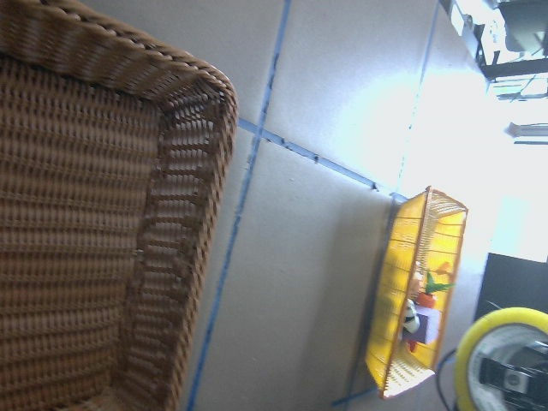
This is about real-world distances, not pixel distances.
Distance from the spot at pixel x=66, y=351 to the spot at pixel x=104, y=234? The real-world distance between the spot at pixel x=104, y=234 and the spot at pixel x=66, y=351 is approximately 10 centimeters.
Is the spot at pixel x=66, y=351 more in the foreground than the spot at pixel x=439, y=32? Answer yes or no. yes
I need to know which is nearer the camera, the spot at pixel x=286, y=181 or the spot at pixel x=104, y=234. Checking the spot at pixel x=286, y=181 against the spot at pixel x=104, y=234, the one with less depth is the spot at pixel x=104, y=234.
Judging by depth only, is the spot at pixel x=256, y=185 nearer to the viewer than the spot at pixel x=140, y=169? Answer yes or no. no
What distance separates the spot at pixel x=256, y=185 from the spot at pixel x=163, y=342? A string stretched from the spot at pixel x=256, y=185 to the spot at pixel x=163, y=342 would measure 21 centimeters.
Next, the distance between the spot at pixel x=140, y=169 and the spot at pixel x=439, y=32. Between the spot at pixel x=140, y=169 and the spot at pixel x=439, y=32, the distance is 73 centimeters.
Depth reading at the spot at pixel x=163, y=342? Seen from the camera, the spot at pixel x=163, y=342 lies at a depth of 35 centimeters.
